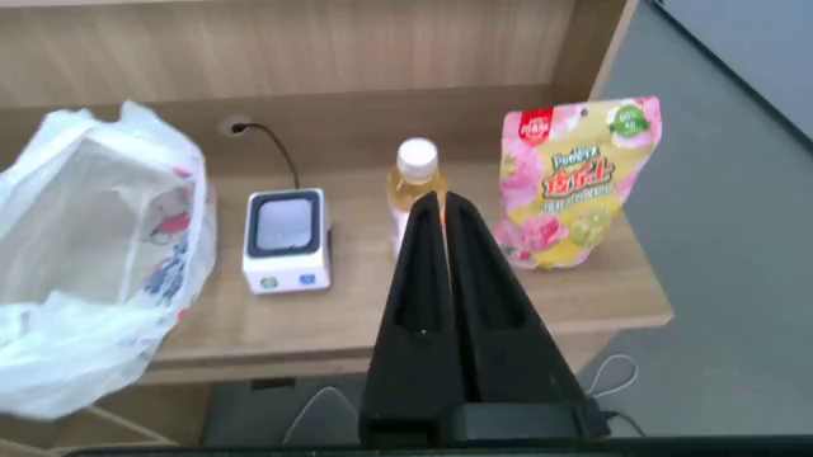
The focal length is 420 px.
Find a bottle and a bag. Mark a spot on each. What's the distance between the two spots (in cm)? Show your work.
Bottle: pixel (416, 178), depth: about 40.6 cm
Bag: pixel (108, 234), depth: about 55.7 cm
Difference across the image: about 41.4 cm
Depth difference = 55.7 - 40.6 = 15.1 cm
Distance = sqrt(difference across the image^2 + depth difference^2) = sqrt(41.4^2 + 15.1^2) = 44.1 cm
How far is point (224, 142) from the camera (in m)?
0.688
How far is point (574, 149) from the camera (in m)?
0.441
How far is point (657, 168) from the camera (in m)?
1.678
